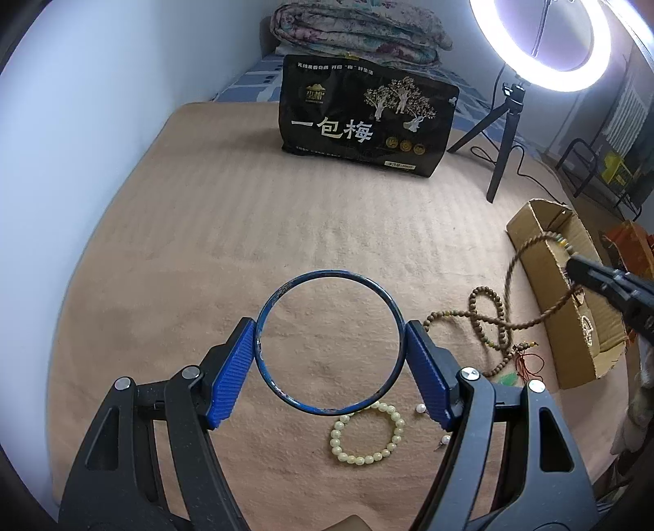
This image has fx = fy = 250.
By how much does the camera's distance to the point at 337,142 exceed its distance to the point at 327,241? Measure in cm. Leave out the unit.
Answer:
6.0
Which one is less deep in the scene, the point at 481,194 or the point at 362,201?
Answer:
point at 362,201
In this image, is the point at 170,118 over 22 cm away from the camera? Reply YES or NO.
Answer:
YES
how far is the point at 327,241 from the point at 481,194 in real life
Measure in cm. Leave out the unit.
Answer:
28.1
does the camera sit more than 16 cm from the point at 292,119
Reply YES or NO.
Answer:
YES
